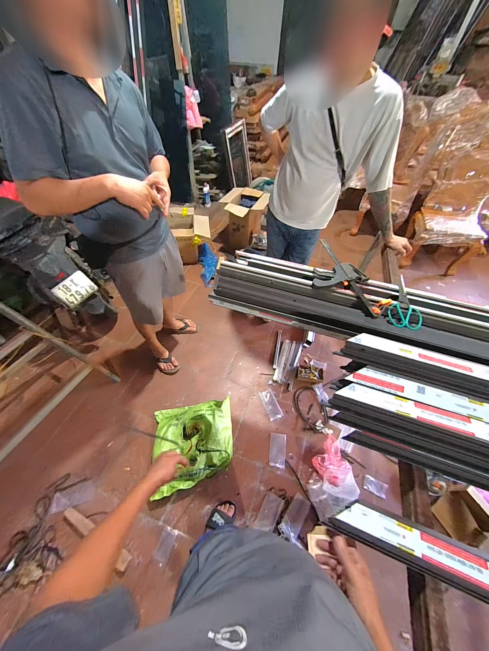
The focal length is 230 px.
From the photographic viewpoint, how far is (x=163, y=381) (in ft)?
5.039

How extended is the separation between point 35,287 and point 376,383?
74.86 inches

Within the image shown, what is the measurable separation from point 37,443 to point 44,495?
9.93 inches

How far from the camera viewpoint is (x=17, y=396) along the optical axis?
140.4 centimetres

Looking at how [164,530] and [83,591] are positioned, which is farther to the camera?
[164,530]

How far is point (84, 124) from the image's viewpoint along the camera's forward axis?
66.8 centimetres

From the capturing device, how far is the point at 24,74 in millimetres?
569

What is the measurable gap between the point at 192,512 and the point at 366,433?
40.72 inches

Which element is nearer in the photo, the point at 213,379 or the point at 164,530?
the point at 164,530

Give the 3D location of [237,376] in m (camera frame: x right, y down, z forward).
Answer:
(-0.053, 0.367, 1.615)

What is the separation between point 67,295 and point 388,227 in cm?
178.8

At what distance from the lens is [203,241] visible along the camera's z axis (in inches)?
98.16

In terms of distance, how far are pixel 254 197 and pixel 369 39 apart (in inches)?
62.29

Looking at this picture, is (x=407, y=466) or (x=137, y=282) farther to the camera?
(x=137, y=282)

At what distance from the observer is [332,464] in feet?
4.021

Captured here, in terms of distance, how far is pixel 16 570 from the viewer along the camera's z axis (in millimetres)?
975

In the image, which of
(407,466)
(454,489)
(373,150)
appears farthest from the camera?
(454,489)

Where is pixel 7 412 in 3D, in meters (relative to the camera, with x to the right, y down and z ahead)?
(-1.437, 0.529, 1.375)

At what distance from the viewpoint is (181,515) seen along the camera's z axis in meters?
1.129

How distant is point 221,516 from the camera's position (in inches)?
43.14

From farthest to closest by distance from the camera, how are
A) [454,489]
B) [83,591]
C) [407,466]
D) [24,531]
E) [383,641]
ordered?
[454,489], [24,531], [407,466], [383,641], [83,591]

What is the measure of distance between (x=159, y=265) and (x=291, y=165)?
0.788 m

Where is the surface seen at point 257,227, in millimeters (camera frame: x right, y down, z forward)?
(136, -1027, 2371)
